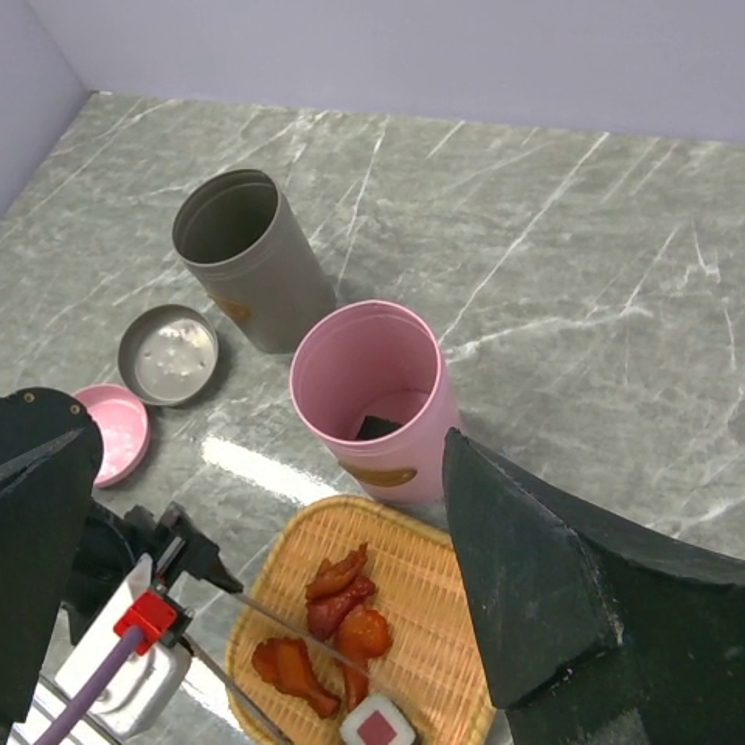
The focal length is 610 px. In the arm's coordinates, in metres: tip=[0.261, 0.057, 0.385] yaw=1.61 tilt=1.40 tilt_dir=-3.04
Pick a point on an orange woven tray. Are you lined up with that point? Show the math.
Orange woven tray: pixel (432, 668)
Spot straight below the gripper: (459, 623)
Offset right in the picture ≈ -0.022 m
Offset up in the picture ≈ -0.031 m
Picture right, in the arm's axes = (cos(yaw), sin(yaw)) = (cos(1.61), sin(1.61)) = (-0.039, 0.999)
Picture up, in the arm's axes = (-sin(yaw), cos(yaw)) = (-0.999, -0.039)
Move = offset right * picture right + offset up * picture up = -0.022 * (-0.039, 0.999) + (-0.031) * (-0.999, -0.039) = (0.032, -0.021) m
New position = tip + move = (0.261, 0.057) + (0.032, -0.021) = (0.293, 0.036) m
Length of the move = sqrt(0.032^2 + (-0.021)^2) = 0.038 m
Lined up (within 0.02 m)? 0.038 >= 0.02, so no
